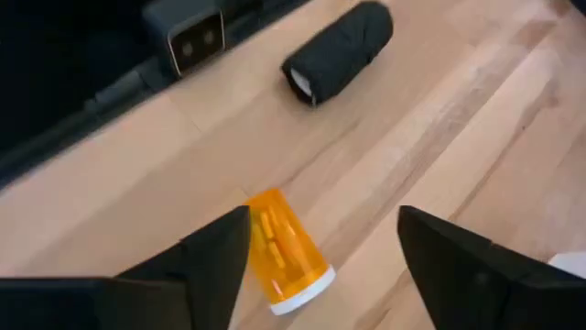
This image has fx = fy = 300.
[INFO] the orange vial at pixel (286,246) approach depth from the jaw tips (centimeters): 5.0
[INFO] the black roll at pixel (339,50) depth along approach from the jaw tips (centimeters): 15.3
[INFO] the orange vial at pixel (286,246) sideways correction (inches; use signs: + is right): -0.6
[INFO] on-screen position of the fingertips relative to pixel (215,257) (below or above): above
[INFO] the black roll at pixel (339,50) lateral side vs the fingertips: right
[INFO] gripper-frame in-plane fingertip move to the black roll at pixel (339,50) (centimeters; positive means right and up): 2.4, 5.9
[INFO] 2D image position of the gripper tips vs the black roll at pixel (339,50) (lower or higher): lower
